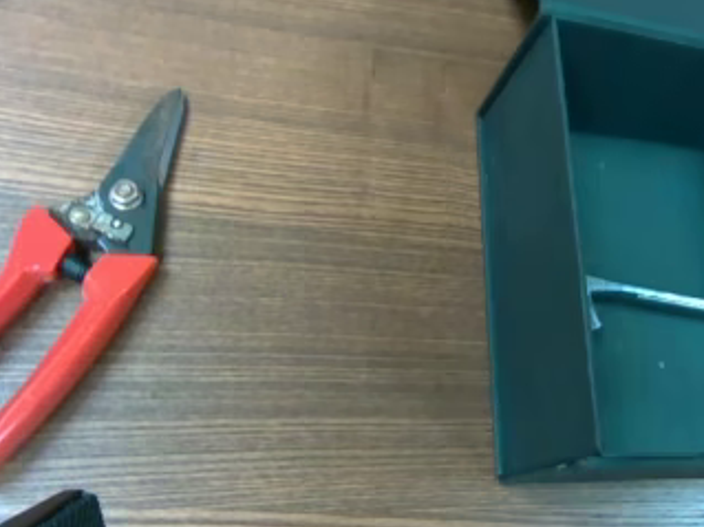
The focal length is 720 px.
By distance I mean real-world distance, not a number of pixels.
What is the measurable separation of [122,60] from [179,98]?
0.104 ft

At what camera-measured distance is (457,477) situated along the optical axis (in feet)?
0.952

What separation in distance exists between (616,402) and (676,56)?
0.159m

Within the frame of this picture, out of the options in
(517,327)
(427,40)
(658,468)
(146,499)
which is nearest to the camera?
(658,468)

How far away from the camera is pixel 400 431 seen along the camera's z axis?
293 mm

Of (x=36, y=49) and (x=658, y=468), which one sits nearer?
(x=658, y=468)

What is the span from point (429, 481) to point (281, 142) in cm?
16.1

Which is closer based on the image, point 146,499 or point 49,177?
point 146,499

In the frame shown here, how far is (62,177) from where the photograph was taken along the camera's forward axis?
305mm

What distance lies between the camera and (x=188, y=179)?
1.031ft

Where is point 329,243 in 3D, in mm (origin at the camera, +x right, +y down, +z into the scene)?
(-8, -9, 316)

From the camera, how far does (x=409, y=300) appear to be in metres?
0.314

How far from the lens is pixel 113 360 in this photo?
0.283 metres

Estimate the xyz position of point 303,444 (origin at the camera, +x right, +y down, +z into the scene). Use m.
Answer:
(-0.018, 0.071, 0.284)

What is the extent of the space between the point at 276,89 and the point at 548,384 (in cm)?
18.3

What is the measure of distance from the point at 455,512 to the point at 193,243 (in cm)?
15.3

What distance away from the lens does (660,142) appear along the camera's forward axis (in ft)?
1.216

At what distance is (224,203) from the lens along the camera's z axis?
31.4 centimetres

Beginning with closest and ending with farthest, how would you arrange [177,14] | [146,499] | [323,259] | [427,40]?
[146,499]
[323,259]
[177,14]
[427,40]

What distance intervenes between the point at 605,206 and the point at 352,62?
0.145 m

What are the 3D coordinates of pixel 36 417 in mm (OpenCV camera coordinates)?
(-106, 53, 259)

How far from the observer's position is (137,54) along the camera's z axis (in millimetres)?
331

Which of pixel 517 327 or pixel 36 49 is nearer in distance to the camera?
pixel 517 327
